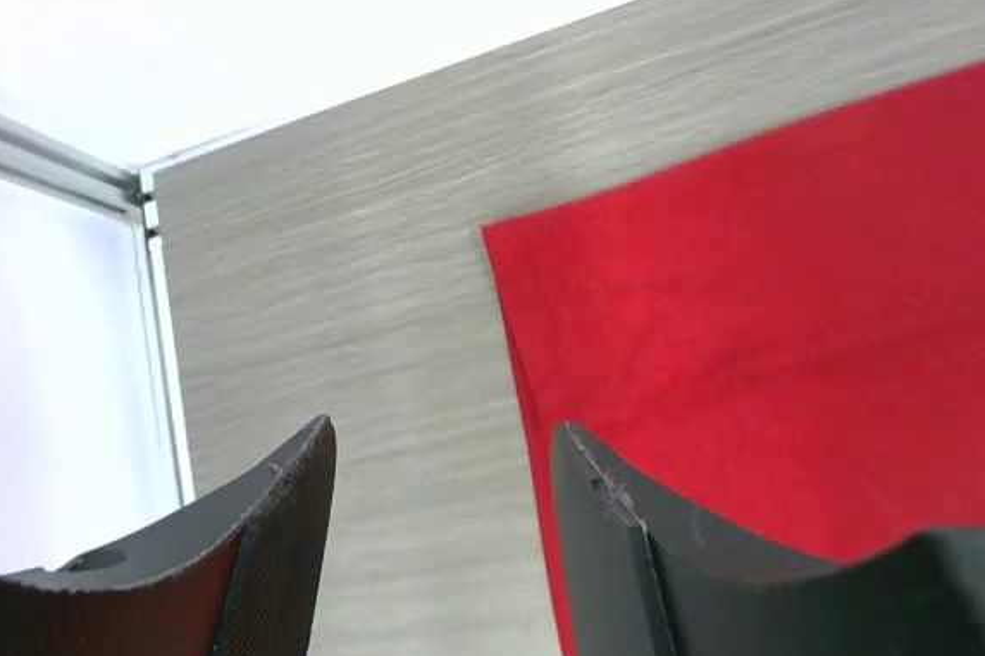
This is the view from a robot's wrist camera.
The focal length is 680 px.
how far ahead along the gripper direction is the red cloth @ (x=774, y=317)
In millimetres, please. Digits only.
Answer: 169
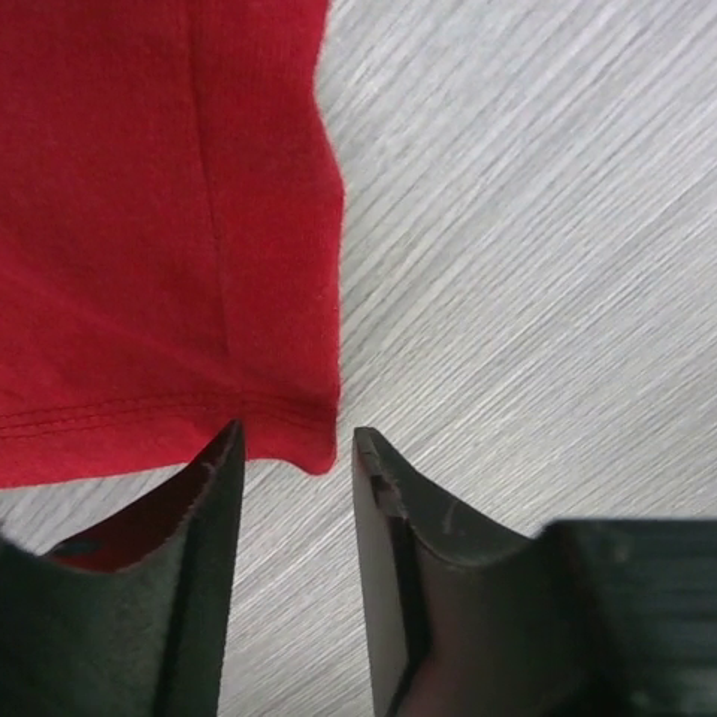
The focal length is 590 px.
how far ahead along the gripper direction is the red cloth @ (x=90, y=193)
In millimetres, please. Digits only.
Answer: 19
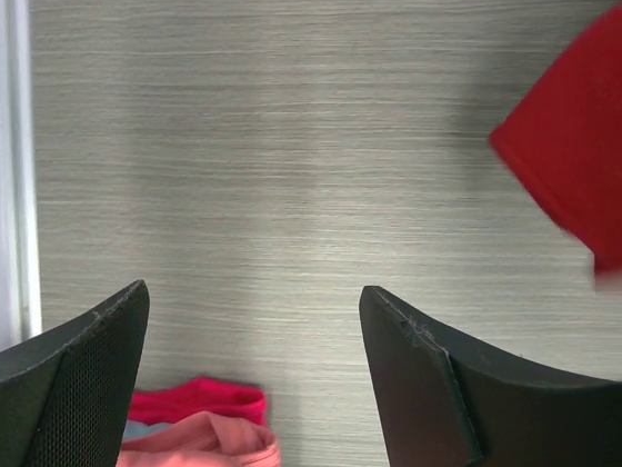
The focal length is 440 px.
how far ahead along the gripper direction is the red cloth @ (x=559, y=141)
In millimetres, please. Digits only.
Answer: 114
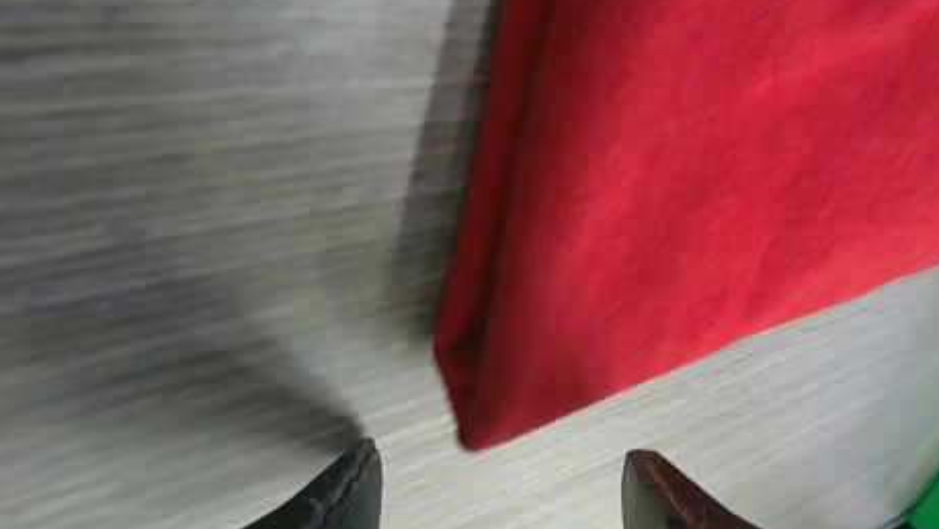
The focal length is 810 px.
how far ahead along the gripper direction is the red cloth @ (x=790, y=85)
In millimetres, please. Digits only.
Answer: 38
